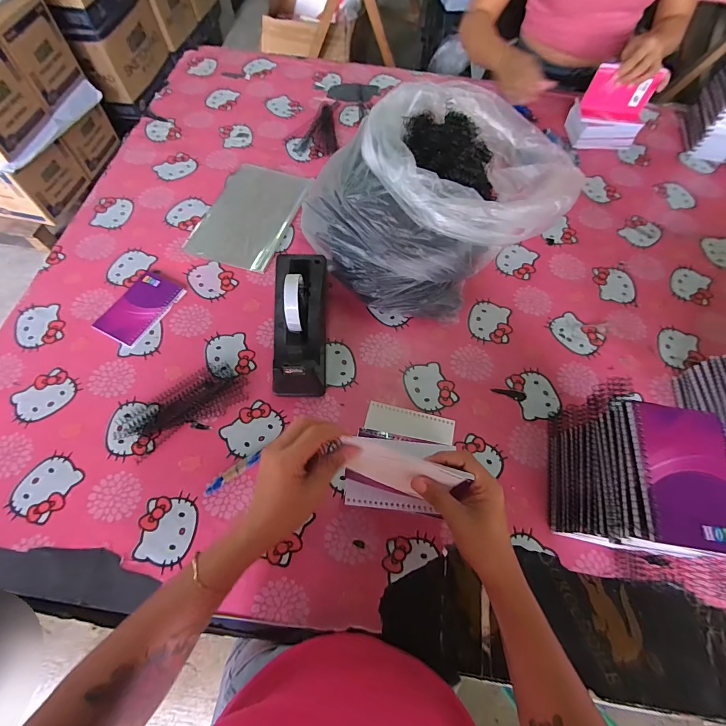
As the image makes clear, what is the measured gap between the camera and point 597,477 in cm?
41.9

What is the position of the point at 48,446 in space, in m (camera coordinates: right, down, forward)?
(-0.452, 0.120, 0.537)

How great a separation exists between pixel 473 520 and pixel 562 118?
100.7cm

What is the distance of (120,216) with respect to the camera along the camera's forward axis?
740mm

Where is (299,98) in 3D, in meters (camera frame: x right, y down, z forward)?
(-0.158, -0.657, 0.930)

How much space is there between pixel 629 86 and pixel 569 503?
88.4 cm

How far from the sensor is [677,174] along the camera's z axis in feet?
2.81

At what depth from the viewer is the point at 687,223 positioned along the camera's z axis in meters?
0.78

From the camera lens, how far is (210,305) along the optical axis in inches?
25.69

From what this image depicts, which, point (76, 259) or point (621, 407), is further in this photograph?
point (76, 259)

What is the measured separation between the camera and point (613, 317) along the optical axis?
66.1cm

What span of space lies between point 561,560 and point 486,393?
0.24 m

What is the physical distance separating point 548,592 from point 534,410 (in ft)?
0.80

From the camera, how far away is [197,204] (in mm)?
759

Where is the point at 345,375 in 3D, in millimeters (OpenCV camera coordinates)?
(-28, 20, 596)

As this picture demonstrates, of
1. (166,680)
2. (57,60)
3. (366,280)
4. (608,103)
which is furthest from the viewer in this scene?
(57,60)

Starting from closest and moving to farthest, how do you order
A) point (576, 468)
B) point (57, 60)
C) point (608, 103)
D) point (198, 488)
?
point (576, 468)
point (198, 488)
point (608, 103)
point (57, 60)

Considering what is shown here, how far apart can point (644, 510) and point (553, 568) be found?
7.87 inches

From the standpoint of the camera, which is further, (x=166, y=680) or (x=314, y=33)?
(x=314, y=33)

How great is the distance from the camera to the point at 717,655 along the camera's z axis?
1.497ft

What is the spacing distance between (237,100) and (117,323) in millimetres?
675

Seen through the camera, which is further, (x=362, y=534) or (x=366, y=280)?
(x=366, y=280)

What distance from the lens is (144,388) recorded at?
578 mm
